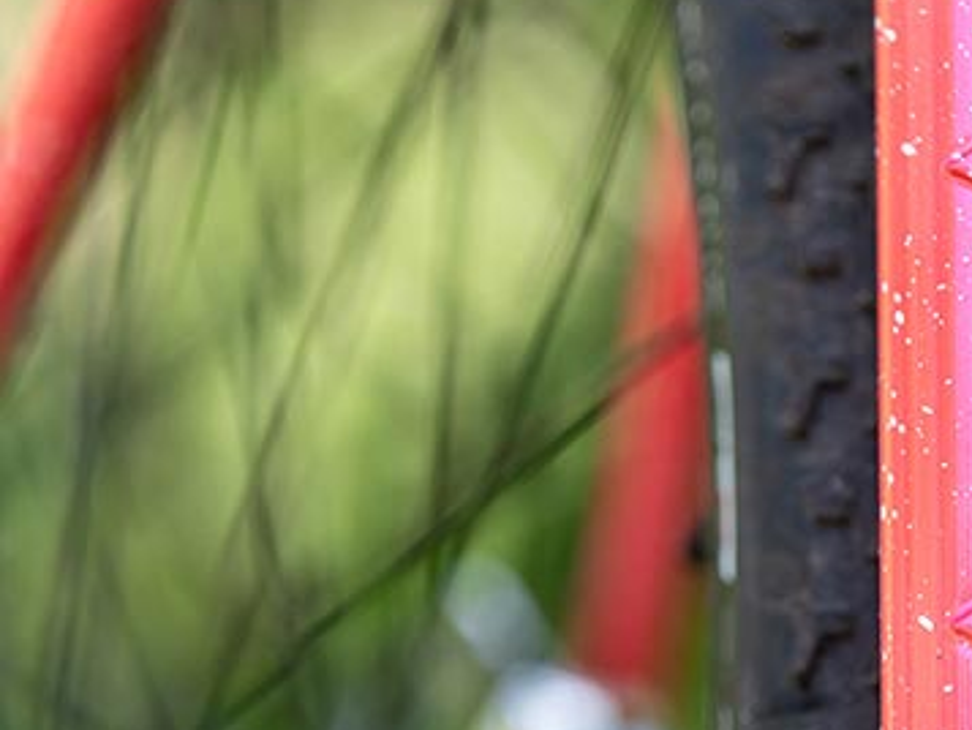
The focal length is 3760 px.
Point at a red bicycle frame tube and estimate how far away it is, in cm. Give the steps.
Location: (652, 458)
Edges: (630, 693), (673, 121)
Span in pixels = sqrt((673 - 630)^2 + (693 - 121)^2) = 574 px
Actual span: about 11.0 cm
Distance from the camera = focal length * actual span / span in pixels = 3760 * 11.0 / 574 = 72.1 cm
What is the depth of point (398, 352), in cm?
88.8
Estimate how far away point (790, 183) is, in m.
0.513
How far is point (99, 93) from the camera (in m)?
0.593
